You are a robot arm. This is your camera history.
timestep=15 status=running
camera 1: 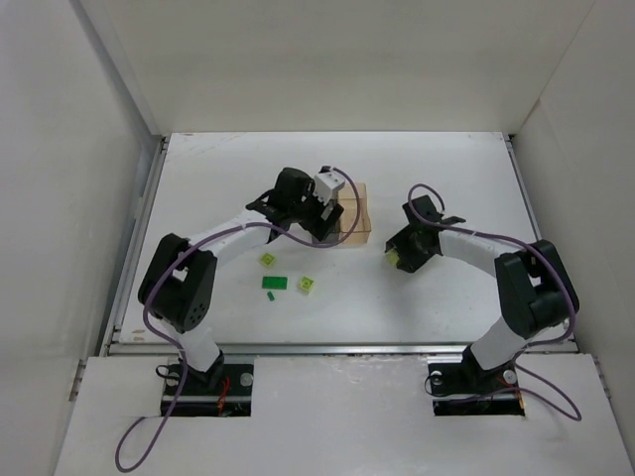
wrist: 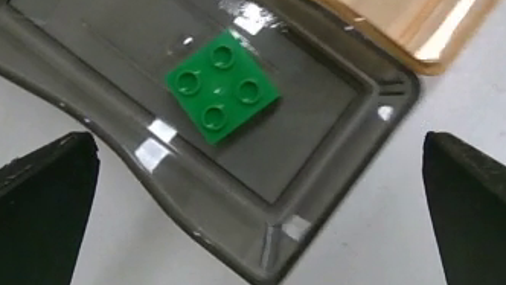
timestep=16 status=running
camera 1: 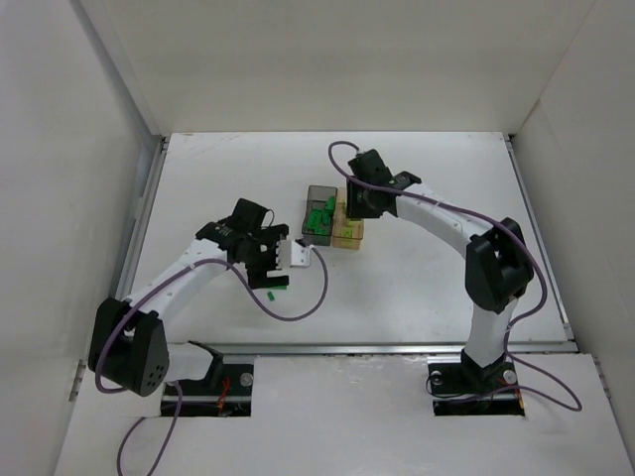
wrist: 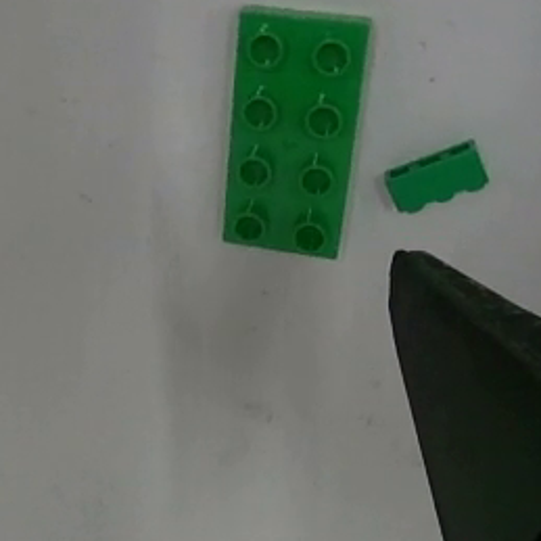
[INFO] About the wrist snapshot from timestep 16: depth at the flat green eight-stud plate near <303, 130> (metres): 0.205
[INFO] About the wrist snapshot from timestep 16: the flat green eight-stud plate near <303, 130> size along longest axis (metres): 0.062
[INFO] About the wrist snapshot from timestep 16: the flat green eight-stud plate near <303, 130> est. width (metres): 0.031
